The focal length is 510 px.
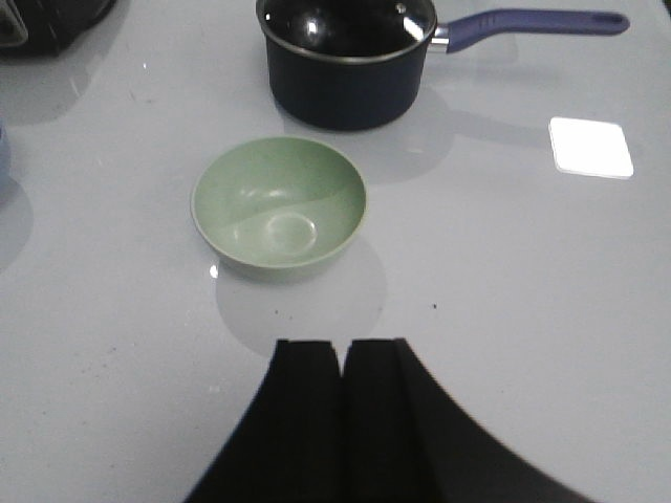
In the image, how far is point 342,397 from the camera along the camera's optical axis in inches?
3.75

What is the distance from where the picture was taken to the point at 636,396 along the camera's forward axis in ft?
1.22

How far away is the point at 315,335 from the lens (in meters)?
0.39

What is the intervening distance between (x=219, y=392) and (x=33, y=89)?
396 millimetres

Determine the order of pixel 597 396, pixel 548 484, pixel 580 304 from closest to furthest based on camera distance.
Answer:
pixel 548 484 < pixel 597 396 < pixel 580 304

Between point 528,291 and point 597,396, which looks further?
point 528,291

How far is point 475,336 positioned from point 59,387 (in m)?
0.30

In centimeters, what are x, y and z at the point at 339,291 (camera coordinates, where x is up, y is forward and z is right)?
(-4.2, 41.6, 0.6)

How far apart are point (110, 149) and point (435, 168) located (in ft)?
1.02

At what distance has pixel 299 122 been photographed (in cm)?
53.3

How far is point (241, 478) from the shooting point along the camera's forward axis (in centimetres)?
7.2

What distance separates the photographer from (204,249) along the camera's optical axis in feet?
1.43

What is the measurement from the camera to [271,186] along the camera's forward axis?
1.552ft

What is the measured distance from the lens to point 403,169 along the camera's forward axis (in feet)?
1.63

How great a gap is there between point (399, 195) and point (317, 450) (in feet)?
1.35

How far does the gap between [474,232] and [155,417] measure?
0.29m

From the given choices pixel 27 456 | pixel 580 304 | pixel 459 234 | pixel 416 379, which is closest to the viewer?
pixel 416 379

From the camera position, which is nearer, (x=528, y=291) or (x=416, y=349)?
(x=416, y=349)

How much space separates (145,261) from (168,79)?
9.38 inches

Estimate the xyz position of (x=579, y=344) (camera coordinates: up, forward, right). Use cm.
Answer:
(-8.0, 39.5, 18.8)

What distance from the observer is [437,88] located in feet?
1.88

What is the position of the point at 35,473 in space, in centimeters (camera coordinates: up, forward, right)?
(-14.8, 32.9, -18.8)

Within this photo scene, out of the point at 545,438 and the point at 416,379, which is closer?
the point at 416,379
